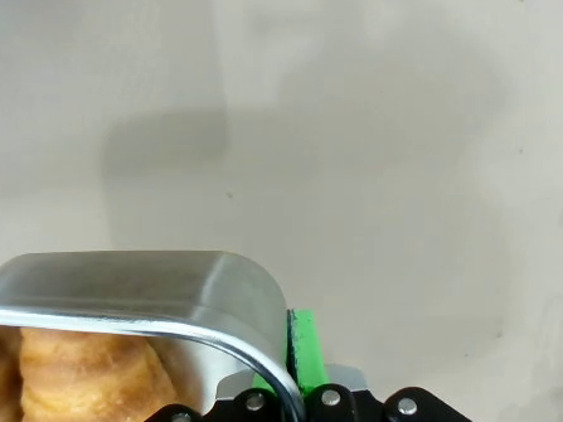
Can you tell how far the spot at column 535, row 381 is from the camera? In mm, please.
Around 261 mm.

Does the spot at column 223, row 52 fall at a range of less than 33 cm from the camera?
Yes

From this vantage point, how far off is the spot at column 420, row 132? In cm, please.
Its depth is about 22.9 cm.

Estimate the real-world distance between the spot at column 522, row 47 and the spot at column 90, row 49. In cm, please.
roughly 23.8 cm

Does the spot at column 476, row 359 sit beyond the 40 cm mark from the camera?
No

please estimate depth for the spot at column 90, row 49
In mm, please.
That's 239 mm.

